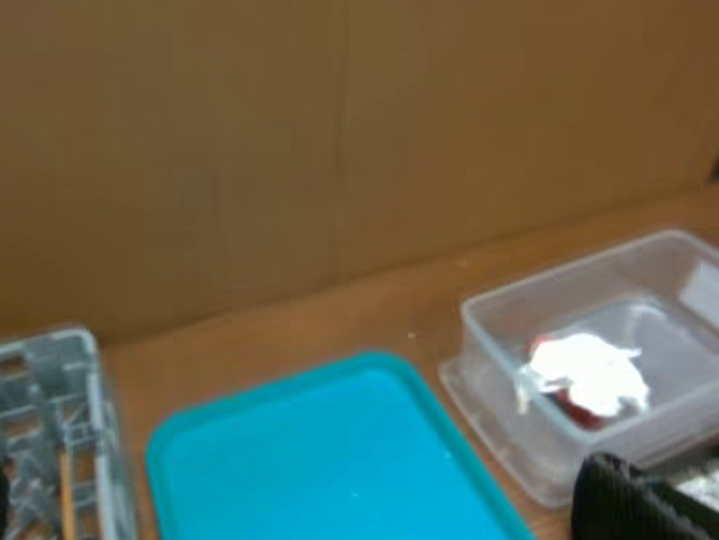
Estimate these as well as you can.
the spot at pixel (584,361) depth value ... 64.8cm
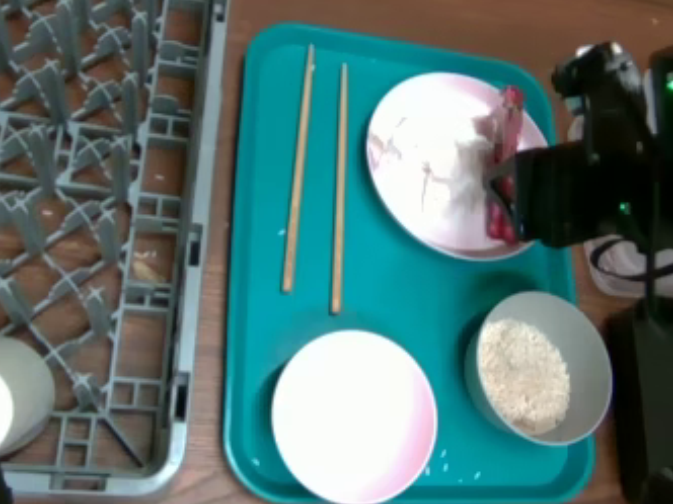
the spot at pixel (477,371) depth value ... 50.8cm
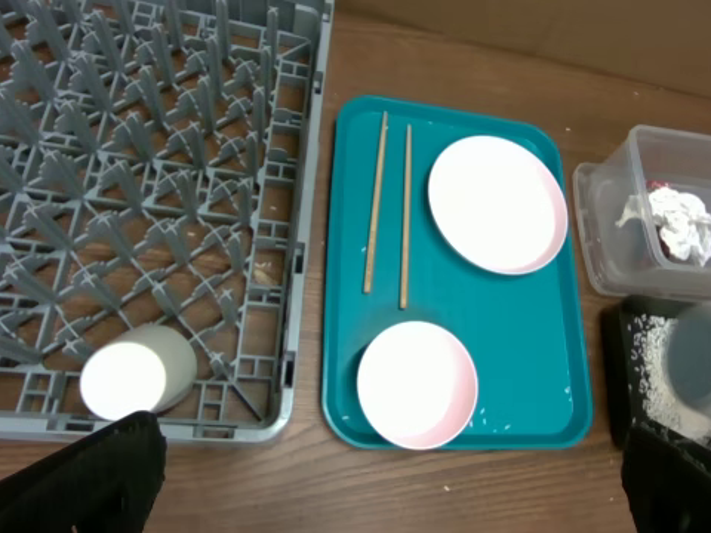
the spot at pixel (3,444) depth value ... 42.4cm
